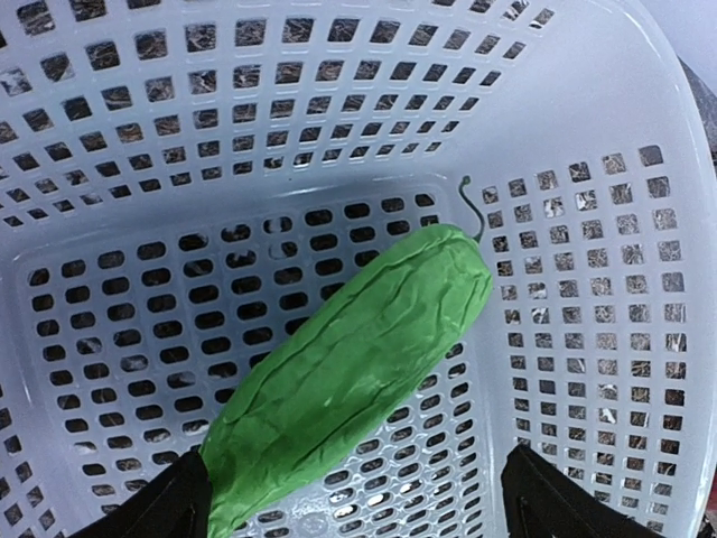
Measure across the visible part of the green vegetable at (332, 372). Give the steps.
Physical size ≈ 3.6 cm
Edge pixels: (296, 333), (379, 423)
Size in pixels = √((379 - 296)² + (423 - 333)²) = 122 px
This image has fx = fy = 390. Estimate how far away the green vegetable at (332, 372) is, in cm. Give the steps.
Depth = focal length × physical size / size in pixels = 390 × 3.6 / 122 = 11.5 cm
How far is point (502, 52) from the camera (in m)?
0.090
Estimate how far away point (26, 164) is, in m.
0.072
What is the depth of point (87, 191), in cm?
9.5
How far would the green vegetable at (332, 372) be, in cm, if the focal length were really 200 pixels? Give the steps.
Depth = focal length × physical size / size in pixels = 200 × 3.6 / 122 = 5.9 cm
